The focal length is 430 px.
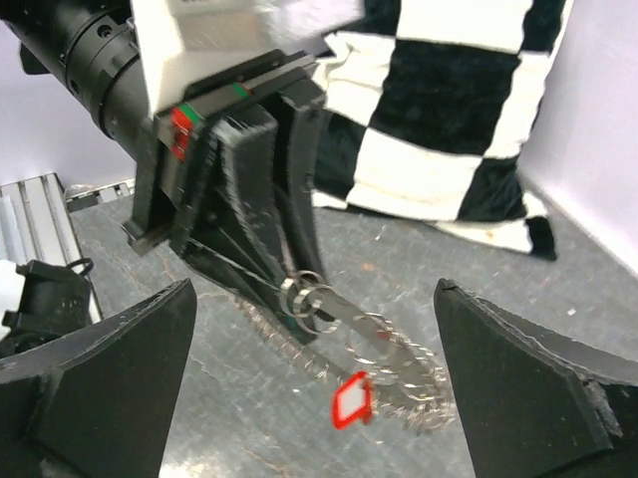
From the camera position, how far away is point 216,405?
46.4 centimetres

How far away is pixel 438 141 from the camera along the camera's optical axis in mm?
564

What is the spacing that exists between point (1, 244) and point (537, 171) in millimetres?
840

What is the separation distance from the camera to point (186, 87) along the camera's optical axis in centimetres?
14.2

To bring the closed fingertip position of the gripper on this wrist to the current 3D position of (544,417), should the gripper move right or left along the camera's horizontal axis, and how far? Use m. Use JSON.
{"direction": "right", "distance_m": 0.043}

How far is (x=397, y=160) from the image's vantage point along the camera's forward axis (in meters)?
0.590

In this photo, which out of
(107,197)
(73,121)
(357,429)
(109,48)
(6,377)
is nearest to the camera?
(6,377)

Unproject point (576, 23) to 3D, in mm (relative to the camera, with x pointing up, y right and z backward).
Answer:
(319, 381, -633)

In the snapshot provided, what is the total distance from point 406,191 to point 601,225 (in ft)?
1.144

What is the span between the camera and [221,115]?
0.472 feet

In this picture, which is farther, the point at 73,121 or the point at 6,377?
the point at 73,121

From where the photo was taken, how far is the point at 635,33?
1.886 feet

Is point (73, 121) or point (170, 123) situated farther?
point (73, 121)

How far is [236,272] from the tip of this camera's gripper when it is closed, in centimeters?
7.4

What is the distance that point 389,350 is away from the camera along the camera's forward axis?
0.654 ft

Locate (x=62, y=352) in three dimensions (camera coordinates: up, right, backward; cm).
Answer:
(-2.3, -5.1, -8.5)

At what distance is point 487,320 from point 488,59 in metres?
0.506

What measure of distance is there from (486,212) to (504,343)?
58.3cm

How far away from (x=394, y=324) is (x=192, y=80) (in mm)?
462

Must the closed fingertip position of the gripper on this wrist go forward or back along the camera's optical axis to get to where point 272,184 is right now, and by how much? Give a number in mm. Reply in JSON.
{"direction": "forward", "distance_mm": 37}

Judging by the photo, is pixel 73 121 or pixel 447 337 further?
pixel 73 121

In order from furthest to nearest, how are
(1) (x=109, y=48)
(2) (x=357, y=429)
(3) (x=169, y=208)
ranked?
(2) (x=357, y=429) > (3) (x=169, y=208) > (1) (x=109, y=48)

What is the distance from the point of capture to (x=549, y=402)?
7.6 centimetres

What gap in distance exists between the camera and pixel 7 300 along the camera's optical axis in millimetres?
342

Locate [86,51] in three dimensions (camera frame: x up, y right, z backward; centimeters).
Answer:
(7.6, -9.4, -17.3)

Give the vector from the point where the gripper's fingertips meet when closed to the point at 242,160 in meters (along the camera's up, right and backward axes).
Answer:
(0.044, -0.025, -0.001)

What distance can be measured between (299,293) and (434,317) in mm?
405
